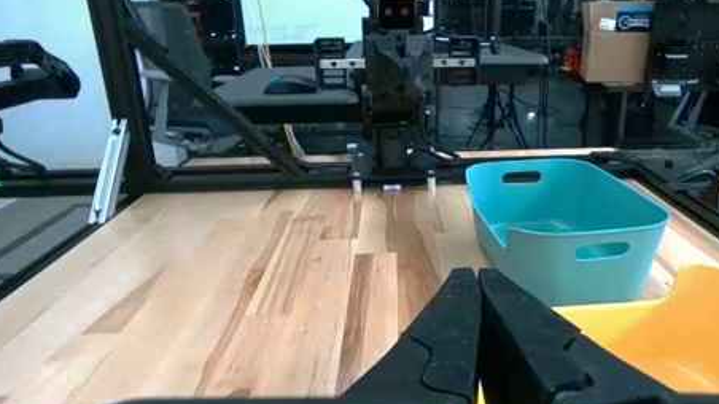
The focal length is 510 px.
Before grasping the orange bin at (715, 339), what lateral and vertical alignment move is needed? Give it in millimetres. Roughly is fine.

178 millimeters right, 151 millimeters down

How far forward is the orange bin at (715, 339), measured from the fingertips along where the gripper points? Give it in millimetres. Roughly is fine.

192 millimeters

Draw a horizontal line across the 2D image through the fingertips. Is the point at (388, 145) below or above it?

above

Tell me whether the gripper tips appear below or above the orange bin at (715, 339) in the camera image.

above

